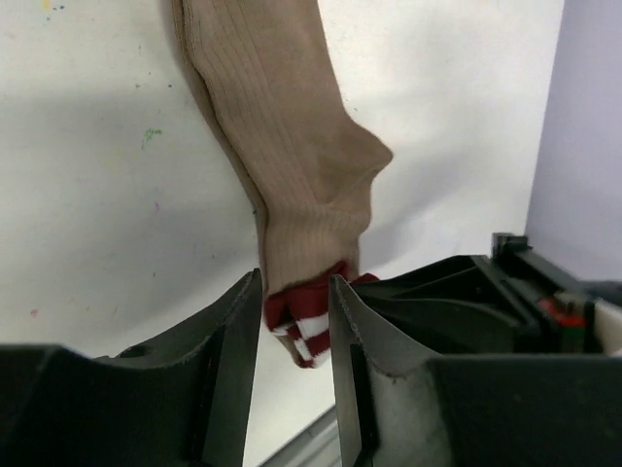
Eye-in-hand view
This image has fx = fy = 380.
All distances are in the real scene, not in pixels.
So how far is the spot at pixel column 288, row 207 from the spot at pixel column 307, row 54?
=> Roughly 3 inches.
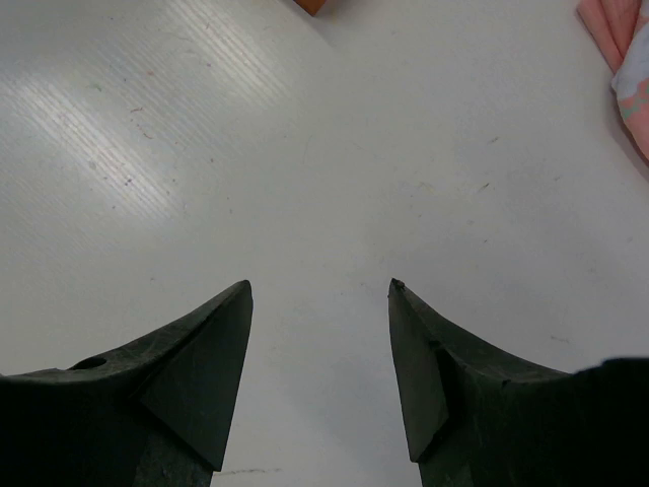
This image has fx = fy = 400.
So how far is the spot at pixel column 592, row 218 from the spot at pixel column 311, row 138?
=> Roughly 9 inches.
